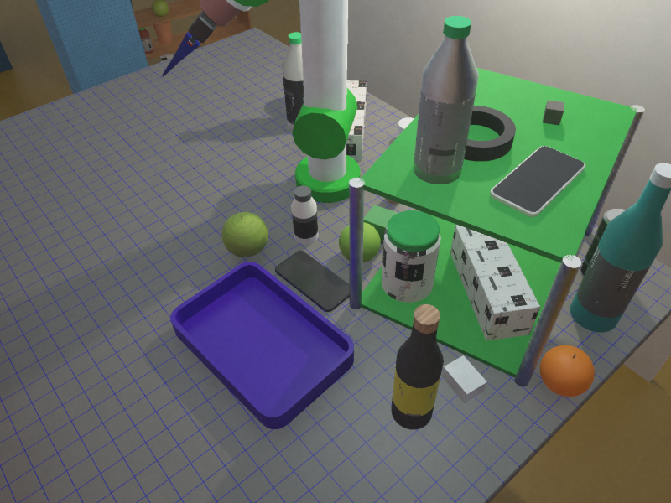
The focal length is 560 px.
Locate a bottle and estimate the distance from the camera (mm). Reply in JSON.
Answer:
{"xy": [446, 106], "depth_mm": 670}

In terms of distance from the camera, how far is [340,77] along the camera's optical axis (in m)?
0.976

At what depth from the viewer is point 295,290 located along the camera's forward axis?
982 millimetres

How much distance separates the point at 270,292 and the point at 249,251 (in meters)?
0.086

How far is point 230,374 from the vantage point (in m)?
0.865

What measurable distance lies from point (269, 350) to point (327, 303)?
128 mm

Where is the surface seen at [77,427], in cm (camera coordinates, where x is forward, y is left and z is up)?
(81.3, 37.4, -25.5)

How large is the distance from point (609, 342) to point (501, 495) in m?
0.677

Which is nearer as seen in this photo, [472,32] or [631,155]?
[631,155]

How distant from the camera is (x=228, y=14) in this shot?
0.964 metres

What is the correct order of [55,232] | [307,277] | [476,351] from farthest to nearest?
1. [55,232]
2. [307,277]
3. [476,351]

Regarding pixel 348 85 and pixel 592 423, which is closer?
pixel 348 85

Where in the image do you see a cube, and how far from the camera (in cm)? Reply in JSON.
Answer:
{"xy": [553, 112], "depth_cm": 83.6}

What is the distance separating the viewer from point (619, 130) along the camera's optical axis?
2.740 feet

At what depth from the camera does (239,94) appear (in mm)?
1437

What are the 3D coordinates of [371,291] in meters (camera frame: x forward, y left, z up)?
(0.966, -0.063, -0.069)

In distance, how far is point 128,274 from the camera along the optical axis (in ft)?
3.334

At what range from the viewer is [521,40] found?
1384 mm

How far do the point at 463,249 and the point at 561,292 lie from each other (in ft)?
0.903

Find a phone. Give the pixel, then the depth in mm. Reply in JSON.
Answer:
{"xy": [538, 181], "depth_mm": 745}
